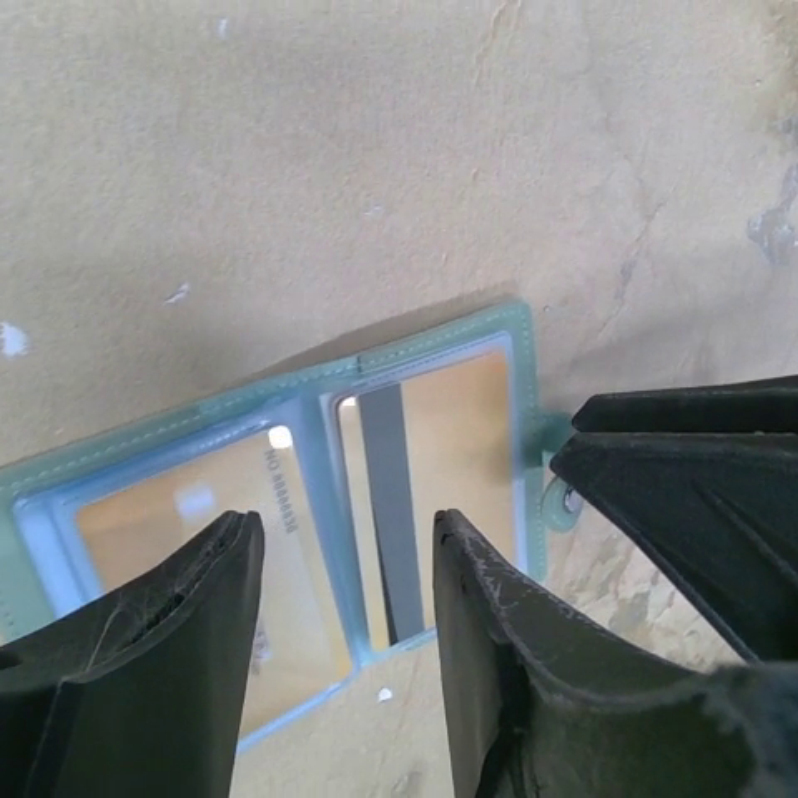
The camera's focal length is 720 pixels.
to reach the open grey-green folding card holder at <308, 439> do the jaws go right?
No
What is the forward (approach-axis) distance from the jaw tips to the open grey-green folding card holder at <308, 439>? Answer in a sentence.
In the pointing direction, the distance still to close between the jaws and the open grey-green folding card holder at <308, 439> is 0.044 meters.
